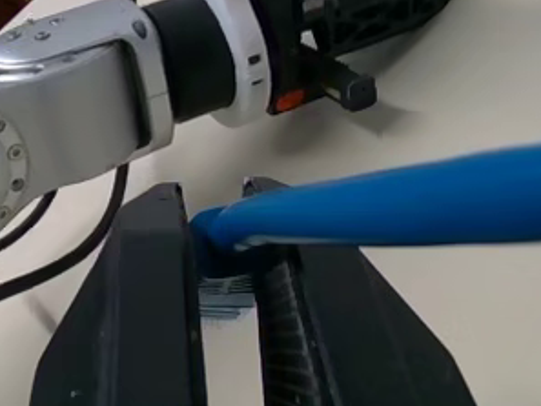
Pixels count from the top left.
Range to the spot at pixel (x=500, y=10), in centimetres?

29.9

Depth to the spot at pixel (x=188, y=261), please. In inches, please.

3.0

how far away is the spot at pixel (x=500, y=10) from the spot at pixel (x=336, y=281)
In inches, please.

10.0

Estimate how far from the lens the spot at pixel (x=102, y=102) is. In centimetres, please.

24.9

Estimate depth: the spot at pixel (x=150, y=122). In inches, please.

10.3

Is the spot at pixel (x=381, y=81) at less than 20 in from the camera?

Yes

